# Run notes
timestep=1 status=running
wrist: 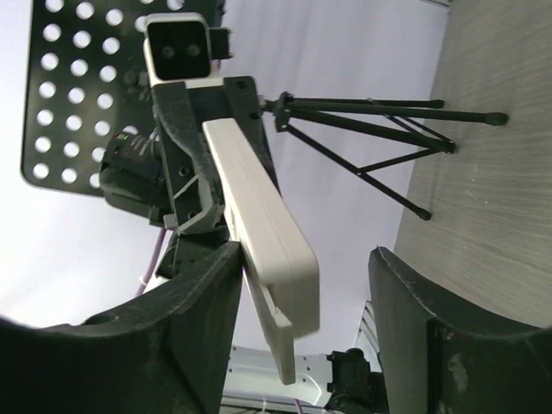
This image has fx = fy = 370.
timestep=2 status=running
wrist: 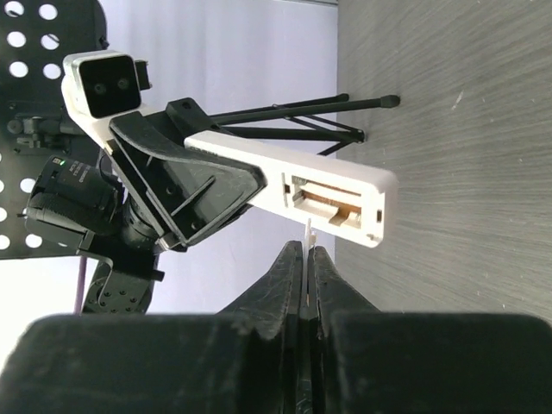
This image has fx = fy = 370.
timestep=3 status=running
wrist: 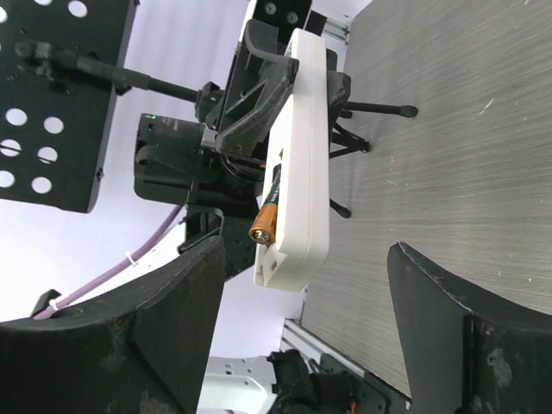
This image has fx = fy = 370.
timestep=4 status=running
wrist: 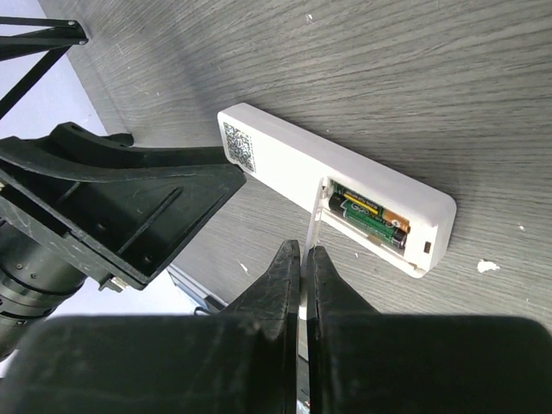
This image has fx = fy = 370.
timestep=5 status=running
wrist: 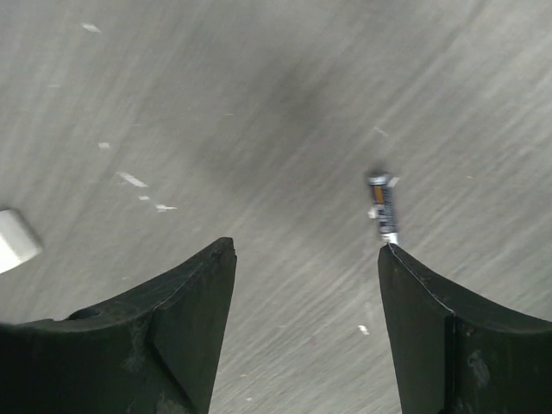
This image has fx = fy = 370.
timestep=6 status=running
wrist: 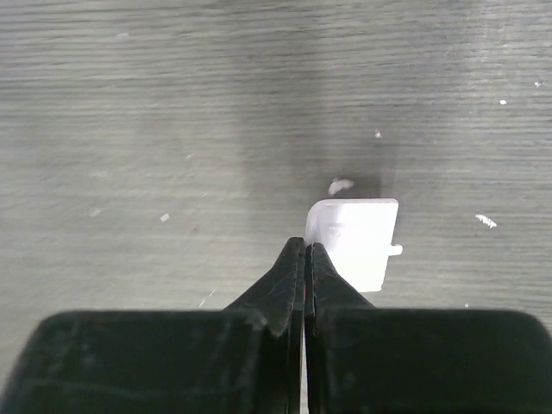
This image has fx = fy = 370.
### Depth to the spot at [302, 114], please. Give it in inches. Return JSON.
{"result_in": 5.5}

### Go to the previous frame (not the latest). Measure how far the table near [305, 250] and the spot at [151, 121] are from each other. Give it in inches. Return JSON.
{"result_in": 4.5}

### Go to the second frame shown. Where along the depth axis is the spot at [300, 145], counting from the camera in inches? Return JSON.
{"result_in": 33.6}

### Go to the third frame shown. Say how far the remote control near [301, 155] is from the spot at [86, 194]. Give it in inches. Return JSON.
{"result_in": 19.8}

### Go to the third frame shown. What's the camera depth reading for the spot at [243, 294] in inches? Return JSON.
{"result_in": 33.8}

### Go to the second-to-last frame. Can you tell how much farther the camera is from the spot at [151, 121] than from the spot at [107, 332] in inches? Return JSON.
{"result_in": 6.2}

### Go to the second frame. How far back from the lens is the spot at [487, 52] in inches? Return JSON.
{"result_in": 13.3}

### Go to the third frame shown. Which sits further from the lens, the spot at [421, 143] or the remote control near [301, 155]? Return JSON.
{"result": "spot at [421, 143]"}

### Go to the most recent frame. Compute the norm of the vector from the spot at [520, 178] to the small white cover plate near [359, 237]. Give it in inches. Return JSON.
{"result_in": 2.7}

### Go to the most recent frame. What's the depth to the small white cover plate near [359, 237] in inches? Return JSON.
{"result_in": 5.9}

